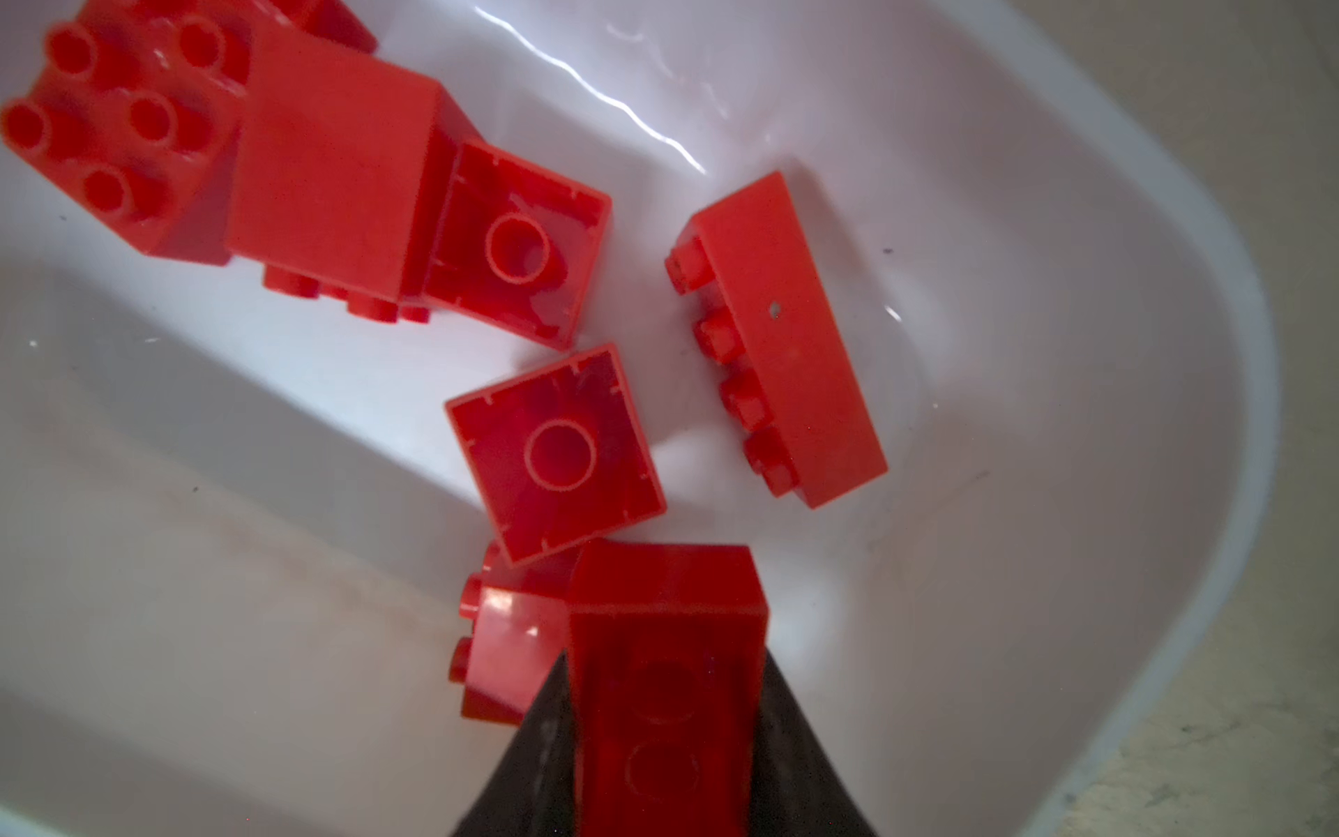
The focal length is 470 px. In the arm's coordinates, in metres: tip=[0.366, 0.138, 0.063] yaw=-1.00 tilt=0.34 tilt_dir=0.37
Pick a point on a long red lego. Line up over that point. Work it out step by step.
Long red lego: pixel (663, 653)
Spot straight below the gripper: (656, 680)
Gap right in the picture: about 0.001 m
Gap up in the picture: about 0.017 m
Picture right, in the arm's axes = (cos(yaw), sin(yaw)) = (cos(-1.00), sin(-1.00)) = (0.540, -0.841)
Picture up, in the arm's axes = (-sin(yaw), cos(yaw)) = (0.841, 0.540)
Move = gap right * picture right + gap up * picture up = 0.001 * (0.540, -0.841) + 0.017 * (0.841, 0.540) = (0.015, 0.008) m
New position = tip + move = (0.366, 0.138) + (0.015, 0.008) = (0.381, 0.146) m
Distance to move = sqrt(0.015^2 + 0.008^2) = 0.017 m
Lined up to begin with (within 0.02 m)? 0.017 < 0.02, so yes
